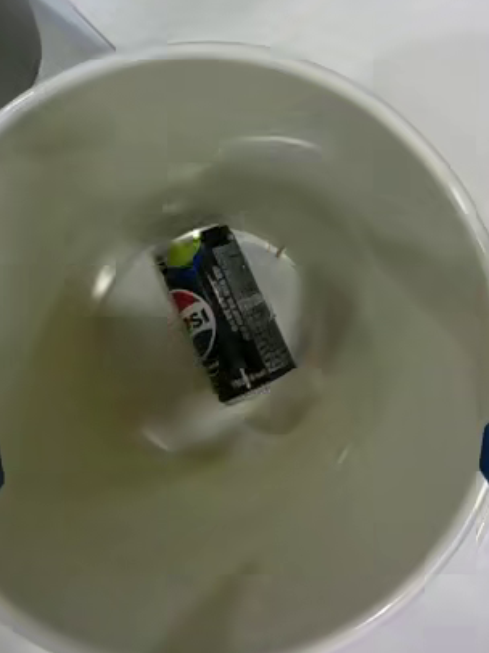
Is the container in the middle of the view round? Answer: Yes, it is round.
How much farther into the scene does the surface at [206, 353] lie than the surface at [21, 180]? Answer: Approximately 13.9 centimeters.
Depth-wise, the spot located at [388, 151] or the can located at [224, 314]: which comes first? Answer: The spot located at [388, 151].
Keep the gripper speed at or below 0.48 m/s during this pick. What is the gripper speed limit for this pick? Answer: 0.48 m/s
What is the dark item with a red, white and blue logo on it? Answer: A Pepsi can or pack
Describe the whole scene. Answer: The camera looks down into a round, pale container with a glossy inside. A single black Pepsi item with a patch of lime green lies at the bottom. The container sits on a white surface, and part of a gray object shows at the upper left.
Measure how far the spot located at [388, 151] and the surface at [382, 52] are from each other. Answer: Approximately 25.8 centimeters.
